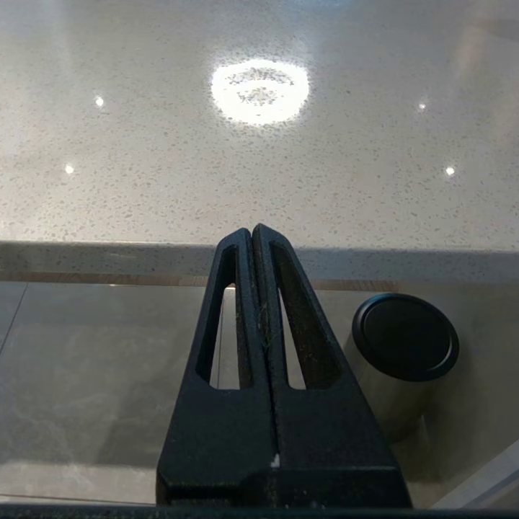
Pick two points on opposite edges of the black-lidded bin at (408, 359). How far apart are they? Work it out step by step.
Actual span ≈ 22.9 cm
Opposite edges: (376, 295), (429, 401)
Apparent span = √((429 - 376)² + (401 - 295)²) = 119 px
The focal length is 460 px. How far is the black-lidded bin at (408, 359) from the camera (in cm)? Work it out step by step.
Depth = focal length × actual span / apparent span = 460 × 22.9 / 119 = 88.5 cm
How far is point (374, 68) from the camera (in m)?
0.528
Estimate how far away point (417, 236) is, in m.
0.356
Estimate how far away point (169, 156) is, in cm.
43.2
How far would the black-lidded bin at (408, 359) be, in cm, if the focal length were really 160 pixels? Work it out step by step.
Depth = focal length × actual span / apparent span = 160 × 22.9 / 119 = 30.8 cm
